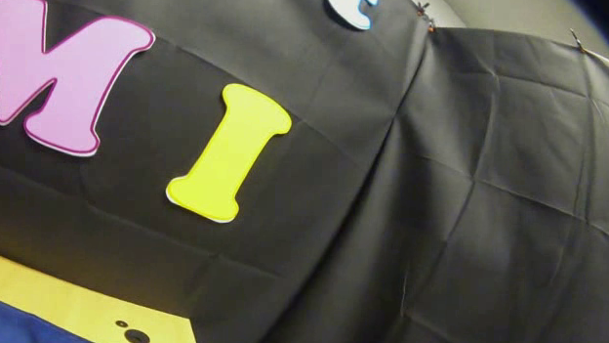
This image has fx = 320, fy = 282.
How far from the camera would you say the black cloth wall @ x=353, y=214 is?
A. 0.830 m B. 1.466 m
A
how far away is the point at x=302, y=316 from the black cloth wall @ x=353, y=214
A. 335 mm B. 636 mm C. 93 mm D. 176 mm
A
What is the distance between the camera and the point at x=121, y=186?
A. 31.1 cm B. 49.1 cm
B
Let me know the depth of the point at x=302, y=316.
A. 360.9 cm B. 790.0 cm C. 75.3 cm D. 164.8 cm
C
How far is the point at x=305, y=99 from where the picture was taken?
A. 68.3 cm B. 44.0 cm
A
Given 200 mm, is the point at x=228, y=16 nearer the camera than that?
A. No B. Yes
A
